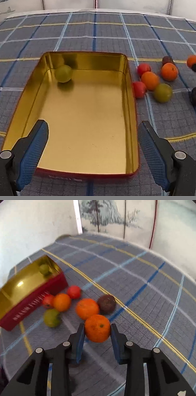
How far away from the viewer does the matt woven plaid cloth at pixel (80, 33) sit, in inches? Leave out the unit.
18.8
How far away from the viewer does the toffee tin at pixel (86, 109) sit, in inches? Leave out the unit.
11.4
How far away from the viewer does the gold tin at pixel (131, 111) sit, in inches? Leave out the unit.
9.6
How far away from the viewer does the spot at pixel (96, 99) sit, in inches? Leave out the unit.
12.0
